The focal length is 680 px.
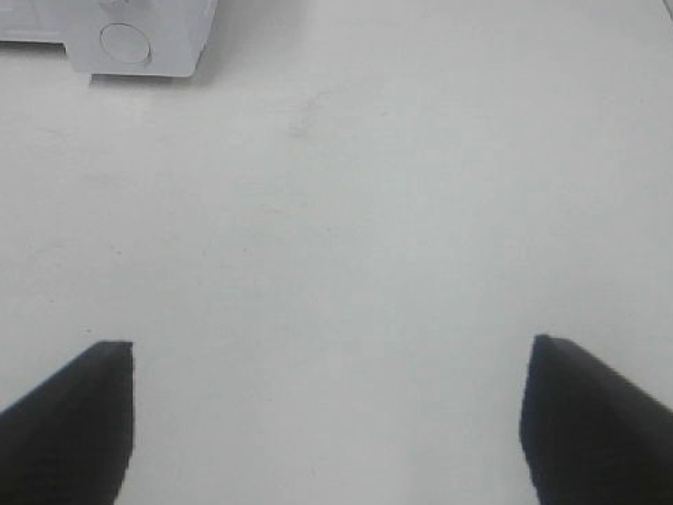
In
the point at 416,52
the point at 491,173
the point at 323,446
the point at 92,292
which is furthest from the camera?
the point at 416,52

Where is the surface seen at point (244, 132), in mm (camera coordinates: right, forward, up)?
(-67, 492, 88)

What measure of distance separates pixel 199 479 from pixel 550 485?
25.7 cm

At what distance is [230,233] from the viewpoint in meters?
0.433

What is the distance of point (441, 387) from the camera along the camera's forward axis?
0.371m

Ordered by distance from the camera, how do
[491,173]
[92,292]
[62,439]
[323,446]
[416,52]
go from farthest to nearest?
[416,52] > [491,173] > [92,292] > [323,446] > [62,439]

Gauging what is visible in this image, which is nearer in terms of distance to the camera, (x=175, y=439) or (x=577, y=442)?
(x=577, y=442)

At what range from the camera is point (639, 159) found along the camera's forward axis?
0.483 m

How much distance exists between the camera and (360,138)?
0.489 m

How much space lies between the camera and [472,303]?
40.5 centimetres

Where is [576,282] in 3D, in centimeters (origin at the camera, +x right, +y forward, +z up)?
(14.4, 41.6, -1.8)

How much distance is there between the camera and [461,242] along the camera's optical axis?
43.3cm

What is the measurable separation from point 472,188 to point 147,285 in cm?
22.1

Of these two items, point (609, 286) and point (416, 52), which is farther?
point (416, 52)

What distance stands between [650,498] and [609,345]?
329mm

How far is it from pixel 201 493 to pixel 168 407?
0.161 feet

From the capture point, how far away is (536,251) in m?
0.430

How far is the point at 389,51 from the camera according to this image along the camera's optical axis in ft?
1.814

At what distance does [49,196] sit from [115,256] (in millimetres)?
73

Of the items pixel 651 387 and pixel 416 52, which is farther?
pixel 416 52

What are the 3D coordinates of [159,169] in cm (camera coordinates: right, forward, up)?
(-12.2, 46.8, 5.8)

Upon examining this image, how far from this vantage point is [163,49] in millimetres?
483

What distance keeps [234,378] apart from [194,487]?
0.059m
